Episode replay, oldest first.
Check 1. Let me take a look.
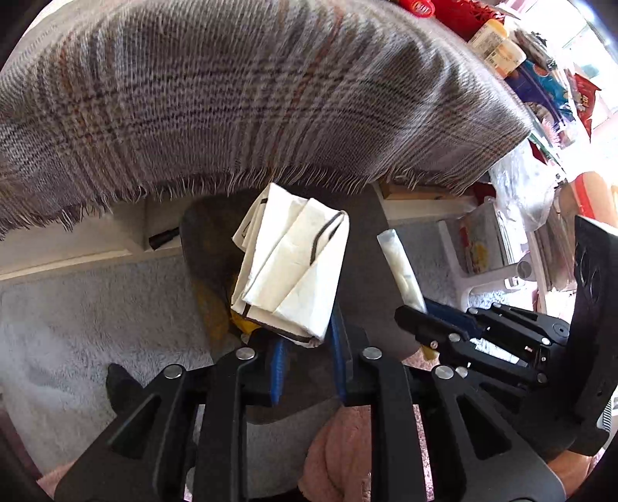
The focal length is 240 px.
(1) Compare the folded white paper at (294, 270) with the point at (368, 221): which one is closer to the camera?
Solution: The folded white paper at (294, 270).
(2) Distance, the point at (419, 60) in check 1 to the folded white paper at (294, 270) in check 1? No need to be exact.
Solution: About 128 millimeters.
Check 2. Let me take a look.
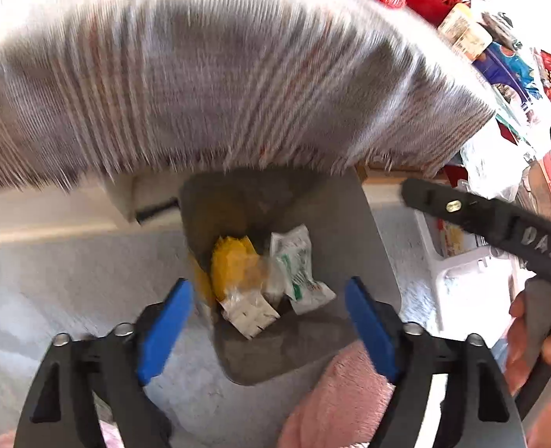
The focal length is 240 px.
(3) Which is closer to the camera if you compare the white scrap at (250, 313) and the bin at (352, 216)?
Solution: The bin.
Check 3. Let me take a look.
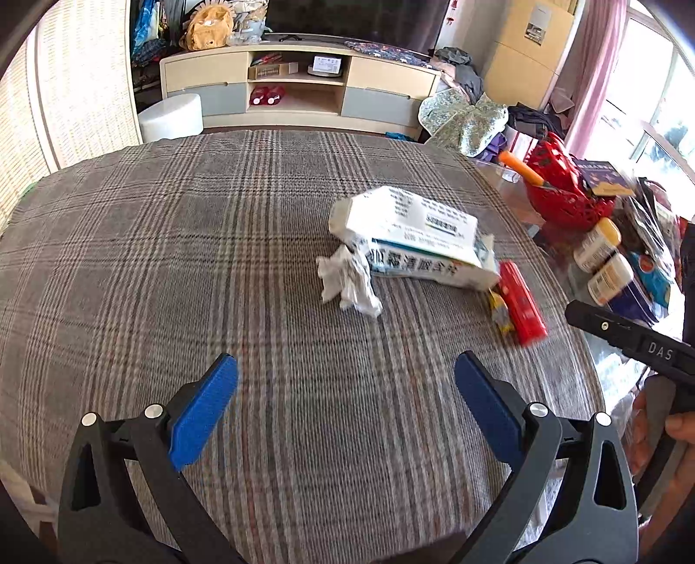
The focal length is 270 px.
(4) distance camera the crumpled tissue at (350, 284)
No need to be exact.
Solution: About 194 millimeters.
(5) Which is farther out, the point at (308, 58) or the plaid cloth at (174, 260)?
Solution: The point at (308, 58).
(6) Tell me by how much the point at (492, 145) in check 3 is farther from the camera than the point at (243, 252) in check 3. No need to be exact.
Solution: About 1000 millimeters.
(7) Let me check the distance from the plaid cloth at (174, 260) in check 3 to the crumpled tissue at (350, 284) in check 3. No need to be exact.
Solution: About 164 millimeters.
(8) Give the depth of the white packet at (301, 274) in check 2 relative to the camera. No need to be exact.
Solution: About 348 millimeters.
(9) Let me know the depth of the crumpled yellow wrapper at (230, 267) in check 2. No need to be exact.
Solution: About 341 millimeters.
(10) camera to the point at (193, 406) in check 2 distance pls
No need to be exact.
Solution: About 312 millimeters.
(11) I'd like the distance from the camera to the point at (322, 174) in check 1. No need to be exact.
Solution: About 197 millimeters.
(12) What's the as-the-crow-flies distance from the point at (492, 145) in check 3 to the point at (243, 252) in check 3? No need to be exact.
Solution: About 1548 millimeters.
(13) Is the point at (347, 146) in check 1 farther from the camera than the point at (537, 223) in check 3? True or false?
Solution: False.
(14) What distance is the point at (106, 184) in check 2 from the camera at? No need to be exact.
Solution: About 230 millimeters.
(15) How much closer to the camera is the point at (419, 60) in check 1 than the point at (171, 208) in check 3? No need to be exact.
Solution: 159 millimeters.
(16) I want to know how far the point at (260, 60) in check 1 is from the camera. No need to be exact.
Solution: About 79 millimeters.
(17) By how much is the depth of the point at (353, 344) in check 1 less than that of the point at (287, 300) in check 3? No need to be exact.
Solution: 127 millimeters.
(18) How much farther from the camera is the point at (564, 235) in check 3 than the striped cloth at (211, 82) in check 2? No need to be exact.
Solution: 252 millimeters.
